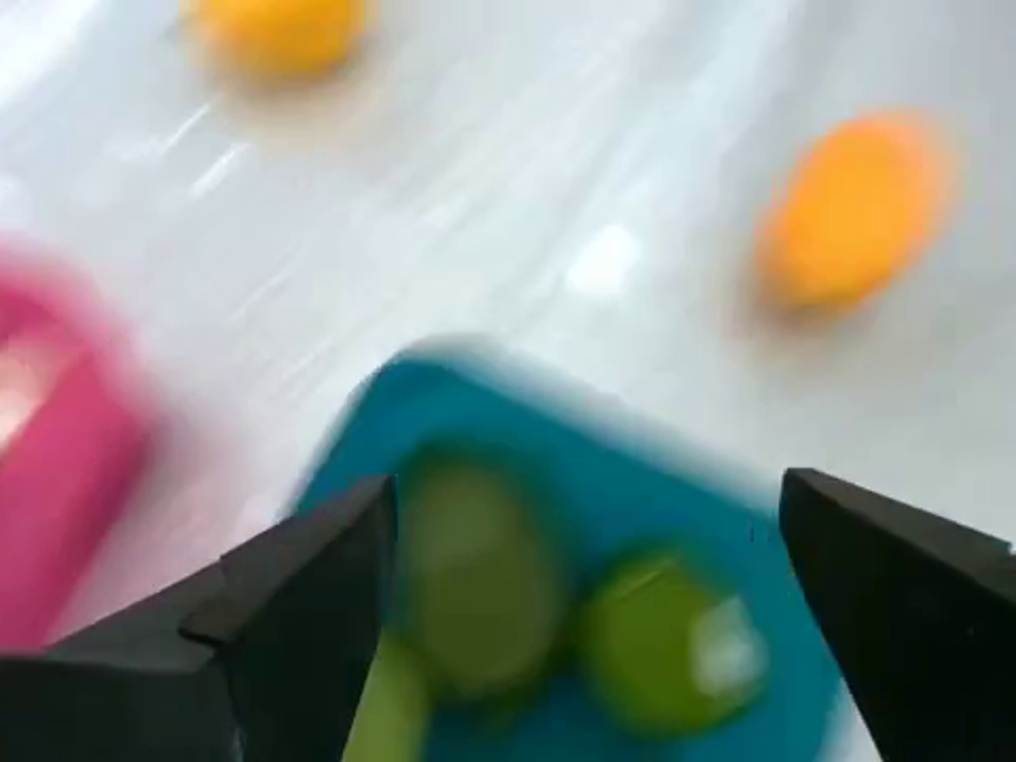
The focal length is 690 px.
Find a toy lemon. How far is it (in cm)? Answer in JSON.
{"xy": [858, 214], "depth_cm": 22.0}
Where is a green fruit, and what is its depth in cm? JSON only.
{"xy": [674, 648], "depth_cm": 16.6}
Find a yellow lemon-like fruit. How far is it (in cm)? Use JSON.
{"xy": [284, 39], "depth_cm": 27.0}
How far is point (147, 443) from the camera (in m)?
0.219
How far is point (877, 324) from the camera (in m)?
0.257
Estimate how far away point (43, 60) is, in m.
0.278
